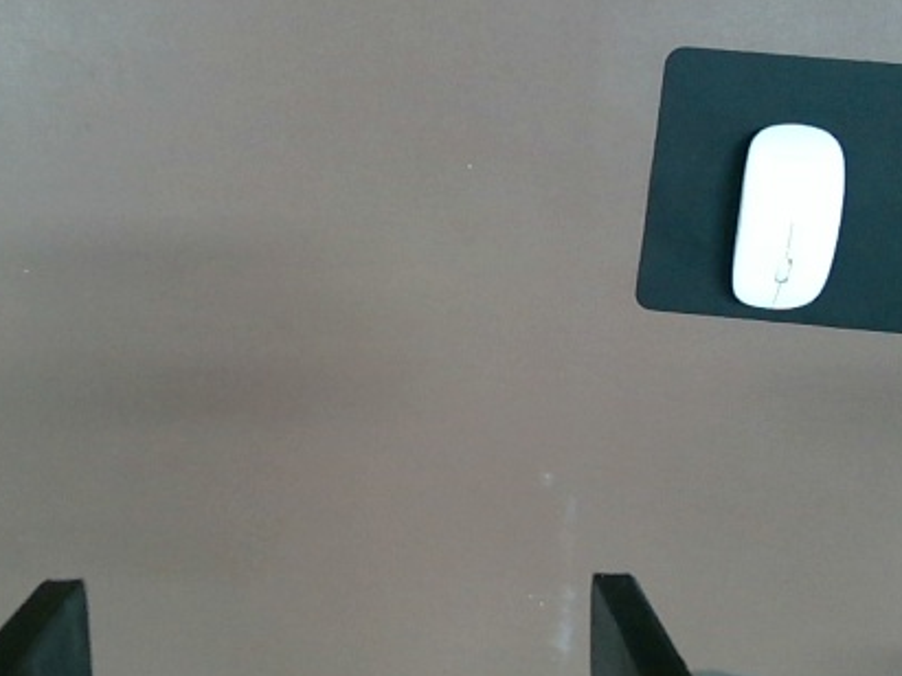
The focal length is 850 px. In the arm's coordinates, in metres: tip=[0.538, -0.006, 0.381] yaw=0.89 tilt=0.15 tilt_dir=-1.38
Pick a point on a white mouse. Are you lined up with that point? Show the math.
White mouse: pixel (793, 183)
Going straight down, the gripper lands at: (440, 245)
Gap right in the picture ~ 0.207 m
Gap up in the picture ~ 0.040 m
Picture right, in the arm's axes = (cos(yaw), sin(yaw)) = (cos(0.89), sin(0.89)) = (0.629, 0.777)
Picture up, in the arm's axes = (-sin(yaw), cos(yaw)) = (-0.777, 0.629)
Move = gap right * picture right + gap up * picture up = 0.207 * (0.629, 0.777) + 0.040 * (-0.777, 0.629) = (0.099, 0.186) m
Goal = tip + move = (0.538, -0.006) + (0.099, 0.186) = (0.637, 0.180) m
Distance to move = sqrt(0.099**2 + 0.186**2) = 0.211 m
Lined up (within 0.02 m)? 0.211 >= 0.02, so no
